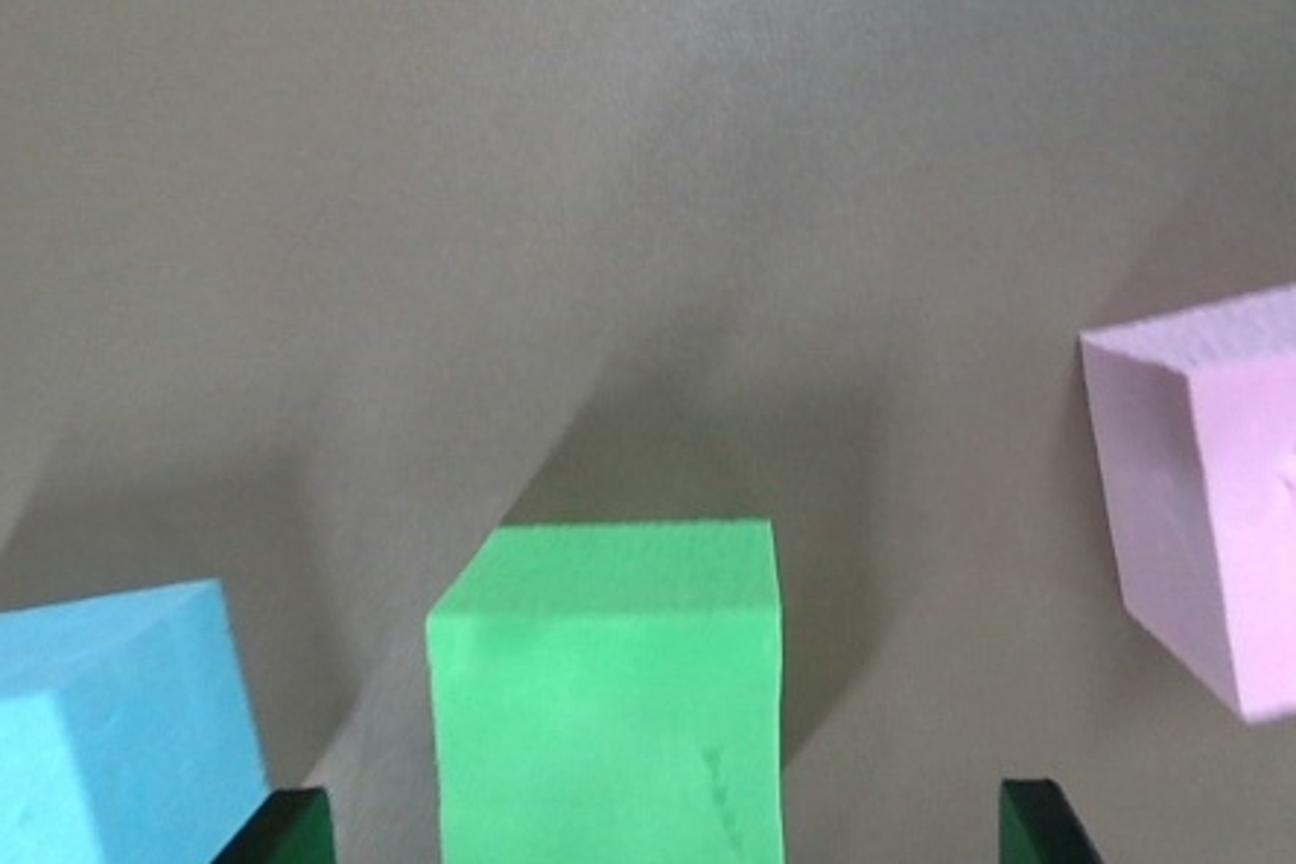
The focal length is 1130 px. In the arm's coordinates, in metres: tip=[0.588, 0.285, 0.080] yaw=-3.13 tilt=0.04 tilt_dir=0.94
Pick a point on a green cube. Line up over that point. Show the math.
Green cube: at (605, 734)
Where the gripper would land: (679, 729)
Offset right in the image ~ -0.012 m
Offset up in the image ~ -0.001 m
Image right, in the arm's axes = (cos(yaw), sin(yaw)) = (cos(-3.13), sin(-3.13)) = (-1.000, -0.012)
Image up, in the arm's axes = (-sin(yaw), cos(yaw)) = (0.012, -1.000)
Move = offset right * image right + offset up * image up = -0.012 * (-1.000, -0.012) + (-0.001) * (0.012, -1.000) = (0.012, 0.001) m
Goal = tip + move = (0.588, 0.285) + (0.012, 0.001) = (0.600, 0.286) m
Distance to move = sqrt(0.012**2 + 0.001**2) = 0.012 m
Lined up before the move (within 0.02 m)? 0.012 < 0.02, so yes
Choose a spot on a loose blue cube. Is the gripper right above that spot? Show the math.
Loose blue cube: at (10, 780)
Where the gripper would land: (679, 729)
Offset right in the image ~ -0.113 m
Offset up in the image ~ -0.008 m
Image right, in the arm's axes = (cos(yaw), sin(yaw)) = (cos(-3.13), sin(-3.13)) = (-1.000, -0.012)
Image up, in the arm's axes = (-sin(yaw), cos(yaw)) = (0.012, -1.000)
Move = offset right * image right + offset up * image up = -0.113 * (-1.000, -0.012) + (-0.008) * (0.012, -1.000) = (0.113, 0.009) m
Goal = tip + move = (0.588, 0.285) + (0.113, 0.009) = (0.701, 0.294) m
Distance to move = sqrt(0.113**2 + 0.009**2) = 0.113 m
Lined up (within 0.02 m)? 0.113 >= 0.02, so no
